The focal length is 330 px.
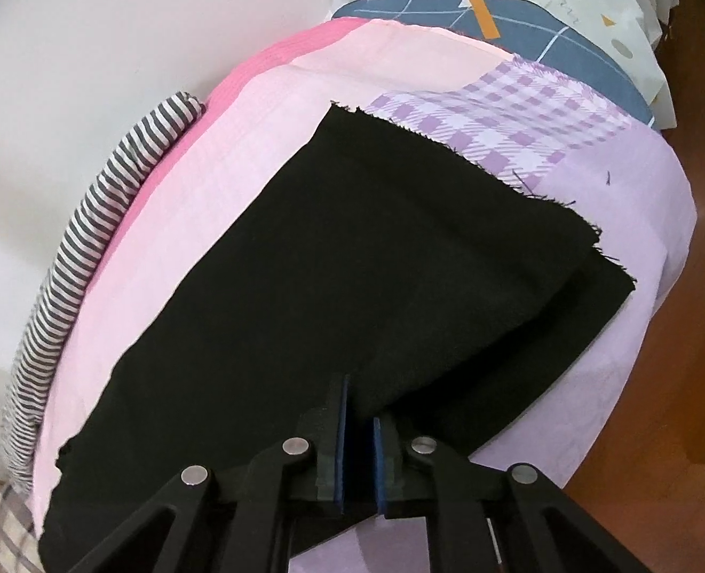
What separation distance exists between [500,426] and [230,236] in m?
0.20

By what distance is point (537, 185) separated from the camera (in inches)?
5.01

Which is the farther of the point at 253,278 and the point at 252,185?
the point at 252,185

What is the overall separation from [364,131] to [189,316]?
0.549 ft

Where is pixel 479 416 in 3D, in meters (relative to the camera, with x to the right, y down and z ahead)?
(0.044, 0.045, 0.101)

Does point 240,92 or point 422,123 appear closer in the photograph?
point 422,123

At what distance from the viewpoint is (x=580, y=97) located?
0.630 feet

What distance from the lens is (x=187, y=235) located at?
10.58 inches

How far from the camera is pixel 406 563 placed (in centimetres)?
9.3

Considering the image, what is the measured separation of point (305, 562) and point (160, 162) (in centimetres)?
51.4

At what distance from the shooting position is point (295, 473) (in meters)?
0.07

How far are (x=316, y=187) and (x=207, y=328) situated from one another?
0.357ft

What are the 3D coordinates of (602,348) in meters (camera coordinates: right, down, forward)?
(0.092, 0.022, 0.092)

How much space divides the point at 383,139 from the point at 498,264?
4.34 inches

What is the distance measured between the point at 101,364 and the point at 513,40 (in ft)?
1.90

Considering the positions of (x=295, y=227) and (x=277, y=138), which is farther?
(x=277, y=138)

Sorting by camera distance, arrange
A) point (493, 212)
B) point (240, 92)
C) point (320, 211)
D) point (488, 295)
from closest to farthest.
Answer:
point (488, 295) → point (493, 212) → point (320, 211) → point (240, 92)

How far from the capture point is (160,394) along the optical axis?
186 mm

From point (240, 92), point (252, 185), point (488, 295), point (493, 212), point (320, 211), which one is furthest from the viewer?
point (240, 92)

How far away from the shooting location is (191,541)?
0.04 m

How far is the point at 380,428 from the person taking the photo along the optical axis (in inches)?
3.44

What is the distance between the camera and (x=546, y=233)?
4.04 inches

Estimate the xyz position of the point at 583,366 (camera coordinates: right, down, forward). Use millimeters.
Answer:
(83, 28, 94)
